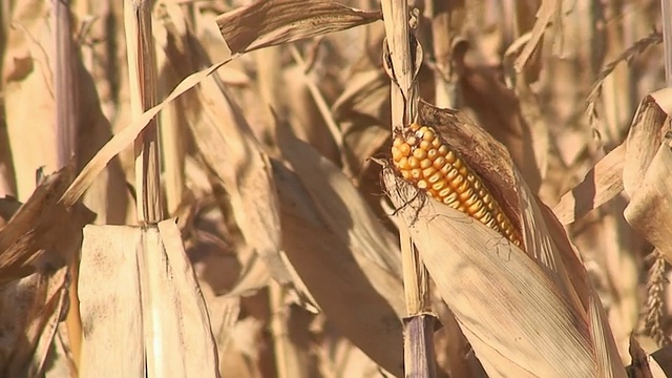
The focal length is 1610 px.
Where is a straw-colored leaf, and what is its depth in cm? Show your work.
Position in the image: (128, 138)
Endpoints: (61, 198), (231, 58)
Span in the image = √((231 - 61)² + (198 - 58)²) = 220 px
Actual span ≈ 15.7 cm
Depth = focal length × actual span / span in the image = 1610 × 15.7 / 220 = 114.9 cm
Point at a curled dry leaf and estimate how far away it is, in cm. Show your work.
Position in the image: (232, 159)
Endpoints: (169, 30), (289, 282)
Span in the image = √((289 - 169)² + (282 - 30)²) = 279 px
Actual span ≈ 22.4 cm
Depth = focal length × actual span / span in the image = 1610 × 22.4 / 279 = 129.3 cm
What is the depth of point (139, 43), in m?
1.130
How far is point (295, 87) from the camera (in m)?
1.373
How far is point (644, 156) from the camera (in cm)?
114.4
